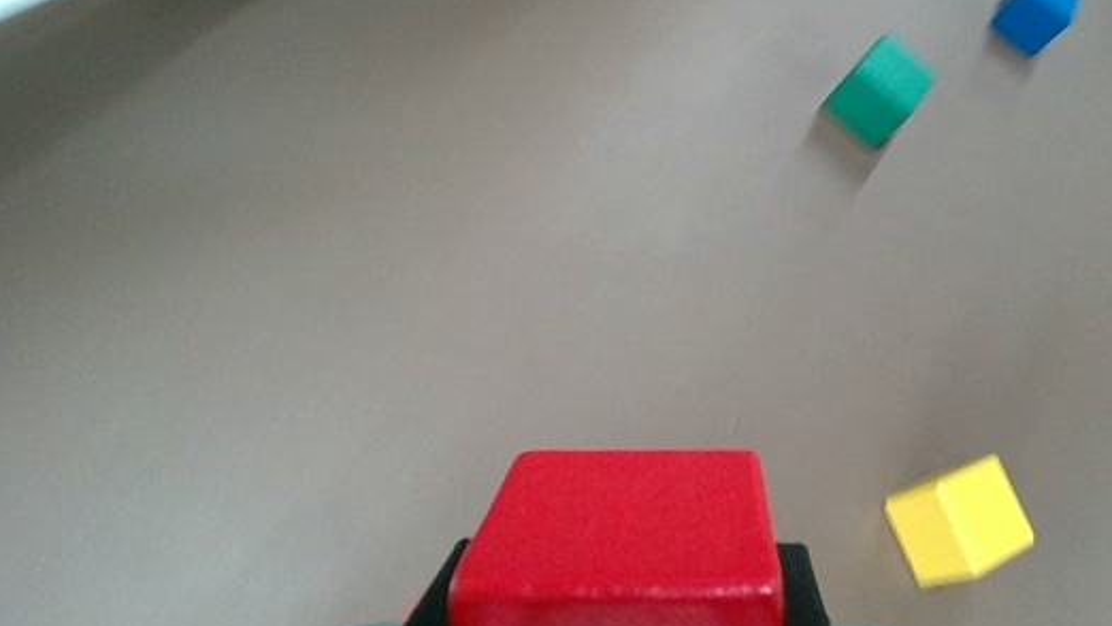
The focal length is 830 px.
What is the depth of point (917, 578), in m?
0.457
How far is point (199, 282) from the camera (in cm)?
36.9
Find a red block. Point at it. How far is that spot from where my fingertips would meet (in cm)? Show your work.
Where the fingertips would meet: at (630, 585), depth ≈ 16.4 cm
Red block: at (618, 597), depth ≈ 11.6 cm
Forward = object depth − fingertip depth = 11.6 − 16.4 = -4.8 cm
Right of the fingertips ≈ 0.1 cm
Down from the fingertips ≈ -1.7 cm
Distance = √(forward² + right² + down²) = √((-4.8)² + 0.1² + (-1.7)²) = 5.1 cm
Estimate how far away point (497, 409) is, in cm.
40.1
